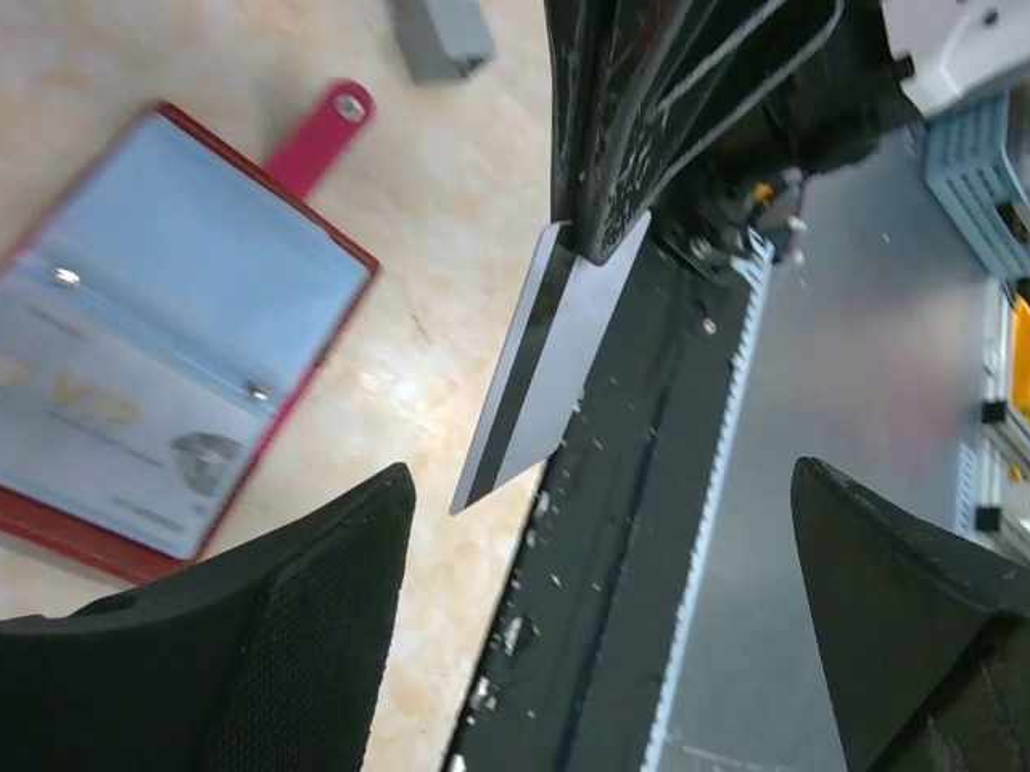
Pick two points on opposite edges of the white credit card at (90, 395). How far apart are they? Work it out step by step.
True size ≈ 6.1 cm
Opposite edges: (43, 503), (119, 330)
Size in the image = √((119 − 43)² + (503 − 330)²) = 189 px
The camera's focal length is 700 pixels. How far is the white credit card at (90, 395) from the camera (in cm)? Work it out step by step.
Distance = focal length × true size ÷ size in the image = 700 × 6.1 ÷ 189 = 22.6 cm
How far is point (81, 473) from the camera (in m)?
0.227
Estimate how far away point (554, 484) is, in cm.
36.9
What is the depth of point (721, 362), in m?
0.471
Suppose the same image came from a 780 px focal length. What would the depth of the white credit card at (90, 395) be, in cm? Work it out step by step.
Distance = focal length × true size ÷ size in the image = 780 × 6.1 ÷ 189 = 25.2 cm
